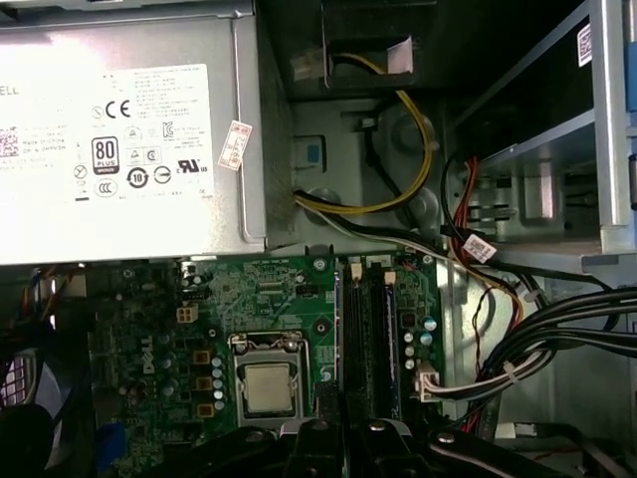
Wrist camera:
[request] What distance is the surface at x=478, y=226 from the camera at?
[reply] 26.8 cm.
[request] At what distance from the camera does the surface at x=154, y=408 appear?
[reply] 27.2 cm.
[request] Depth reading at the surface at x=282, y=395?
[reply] 26.5 cm.
